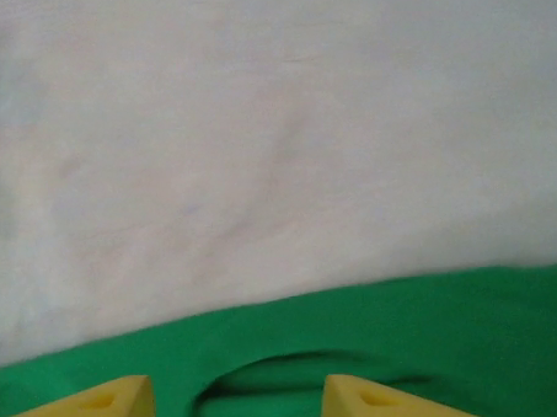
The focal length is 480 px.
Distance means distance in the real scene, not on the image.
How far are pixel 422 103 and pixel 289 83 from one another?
2.16 inches

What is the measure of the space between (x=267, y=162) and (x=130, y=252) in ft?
0.352

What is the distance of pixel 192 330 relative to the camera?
0.223 m

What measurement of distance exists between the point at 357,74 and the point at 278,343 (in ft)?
0.343

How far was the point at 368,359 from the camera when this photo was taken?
16.5cm

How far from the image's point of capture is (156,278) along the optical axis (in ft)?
0.812

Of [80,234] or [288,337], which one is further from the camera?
[80,234]

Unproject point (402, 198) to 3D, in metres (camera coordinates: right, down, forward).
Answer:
(0.041, -0.003, 0.166)

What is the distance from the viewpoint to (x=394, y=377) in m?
0.160

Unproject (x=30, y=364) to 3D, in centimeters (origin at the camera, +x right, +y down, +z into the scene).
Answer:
(-17.6, 11.1, 32.3)

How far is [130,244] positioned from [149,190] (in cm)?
3.5

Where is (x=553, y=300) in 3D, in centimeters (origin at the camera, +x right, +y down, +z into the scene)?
(7.3, 2.5, 13.5)

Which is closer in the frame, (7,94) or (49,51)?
(49,51)

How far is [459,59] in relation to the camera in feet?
0.505

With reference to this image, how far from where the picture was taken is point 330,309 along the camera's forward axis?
0.177m

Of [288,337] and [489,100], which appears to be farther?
[288,337]

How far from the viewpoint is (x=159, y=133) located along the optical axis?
9.58 inches

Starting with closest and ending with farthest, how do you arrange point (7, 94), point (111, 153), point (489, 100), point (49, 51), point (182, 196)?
point (489, 100), point (182, 196), point (111, 153), point (49, 51), point (7, 94)

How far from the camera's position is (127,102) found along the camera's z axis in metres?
0.260

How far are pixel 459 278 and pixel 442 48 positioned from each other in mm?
71

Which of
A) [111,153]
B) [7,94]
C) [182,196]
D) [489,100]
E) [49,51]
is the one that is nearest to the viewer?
[489,100]

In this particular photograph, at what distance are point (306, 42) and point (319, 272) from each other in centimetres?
8.8

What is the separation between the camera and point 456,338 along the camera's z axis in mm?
150
